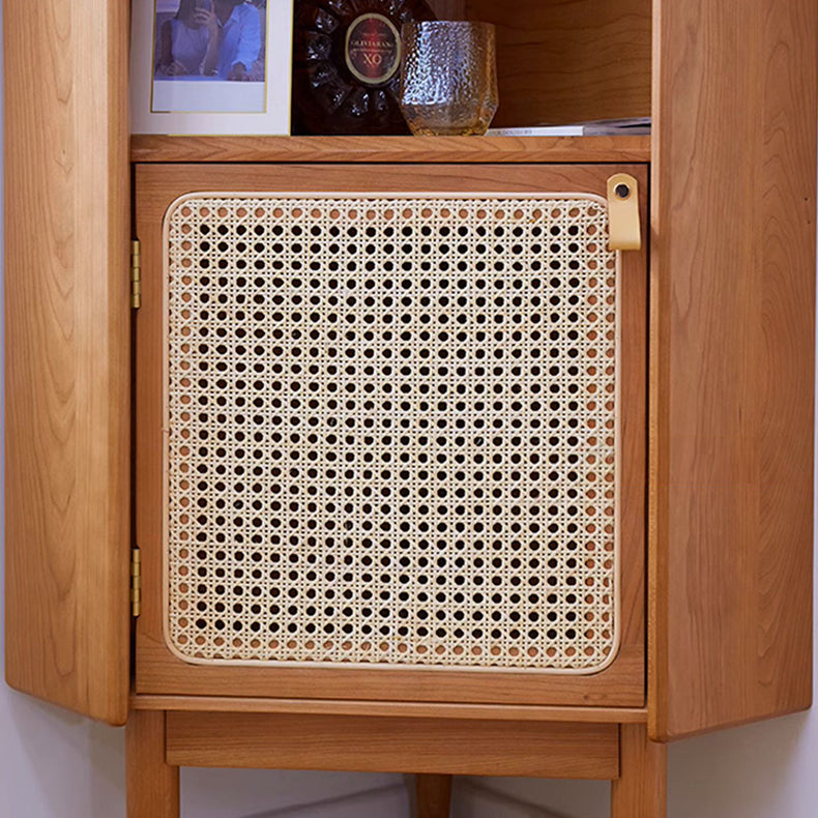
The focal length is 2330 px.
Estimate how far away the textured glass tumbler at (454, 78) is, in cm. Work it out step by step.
Endpoints: (448, 21), (448, 136)
Real span ≈ 8.7 cm
Span in the image = 136 - 21 = 115 px
Depth = focal length × real span / span in the image = 2330 × 8.7 / 115 = 176.3 cm
